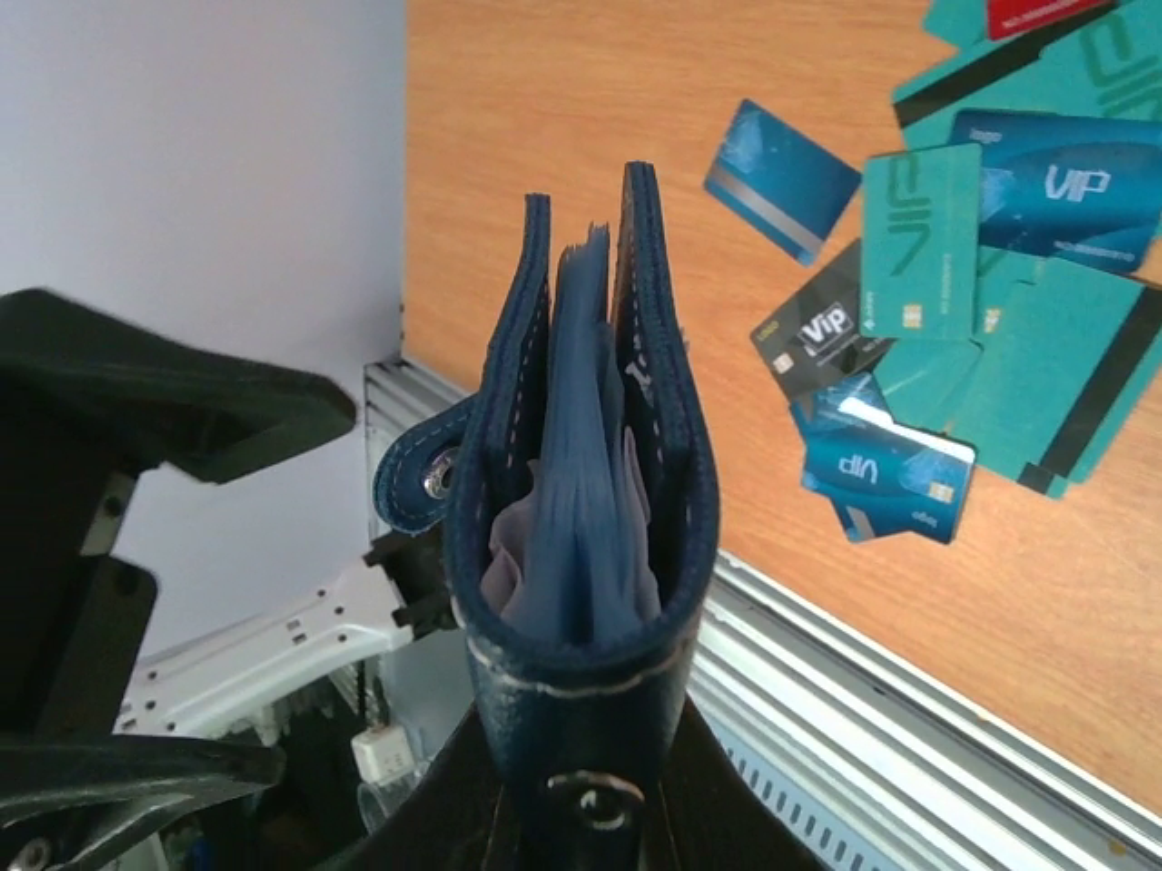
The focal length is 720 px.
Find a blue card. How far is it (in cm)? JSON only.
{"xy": [1072, 185], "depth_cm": 28.4}
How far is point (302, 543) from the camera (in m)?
0.82
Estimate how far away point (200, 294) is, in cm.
64.1
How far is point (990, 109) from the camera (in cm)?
29.9
